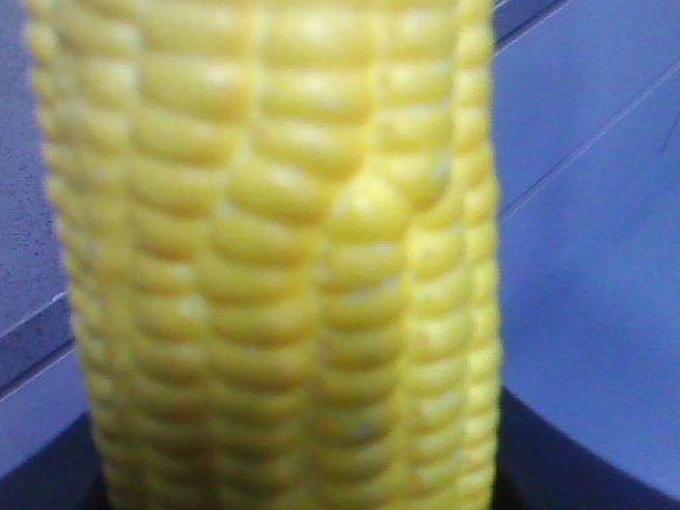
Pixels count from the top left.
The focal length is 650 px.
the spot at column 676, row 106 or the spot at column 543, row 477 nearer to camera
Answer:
The closer one is the spot at column 543, row 477.
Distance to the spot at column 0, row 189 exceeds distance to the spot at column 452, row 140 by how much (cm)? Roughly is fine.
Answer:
by 37 centimeters
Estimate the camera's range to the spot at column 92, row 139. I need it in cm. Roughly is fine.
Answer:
The camera is 6 centimeters from the spot at column 92, row 139.
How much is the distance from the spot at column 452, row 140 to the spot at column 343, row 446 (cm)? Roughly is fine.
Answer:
Around 4 centimeters, point to point.
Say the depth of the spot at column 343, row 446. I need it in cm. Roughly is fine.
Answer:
I'd estimate 7 centimeters.
